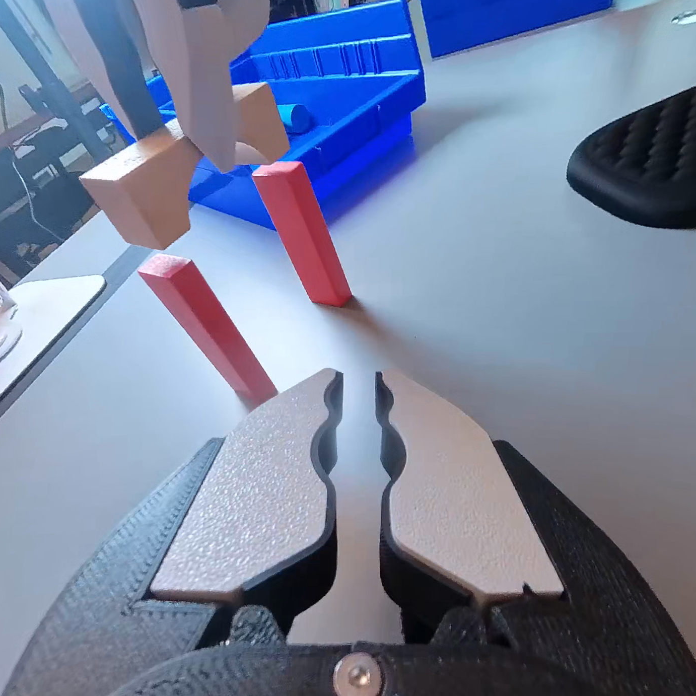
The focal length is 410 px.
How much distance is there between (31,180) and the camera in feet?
6.422

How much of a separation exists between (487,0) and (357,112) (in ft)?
1.524

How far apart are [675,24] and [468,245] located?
37.9cm

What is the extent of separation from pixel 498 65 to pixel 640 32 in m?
0.140

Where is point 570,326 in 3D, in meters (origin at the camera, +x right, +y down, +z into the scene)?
(0.118, -0.010, 0.214)

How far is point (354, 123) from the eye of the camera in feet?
1.266

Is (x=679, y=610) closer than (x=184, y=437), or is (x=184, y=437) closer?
(x=679, y=610)

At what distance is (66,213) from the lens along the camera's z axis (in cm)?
199.9

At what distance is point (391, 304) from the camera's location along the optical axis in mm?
273

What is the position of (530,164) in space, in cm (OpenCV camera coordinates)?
(14.6, -14.3, 34.2)

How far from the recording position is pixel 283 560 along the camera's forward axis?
0.064 metres

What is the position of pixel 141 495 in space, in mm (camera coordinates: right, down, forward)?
(-116, 84, 221)

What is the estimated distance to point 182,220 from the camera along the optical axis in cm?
18.4

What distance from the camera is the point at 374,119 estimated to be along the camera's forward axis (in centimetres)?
39.8

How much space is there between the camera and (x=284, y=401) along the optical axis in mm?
109

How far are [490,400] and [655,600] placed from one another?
14.3 cm

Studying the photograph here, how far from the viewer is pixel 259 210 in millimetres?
389

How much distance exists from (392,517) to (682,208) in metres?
0.264

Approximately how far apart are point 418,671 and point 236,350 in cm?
19.3
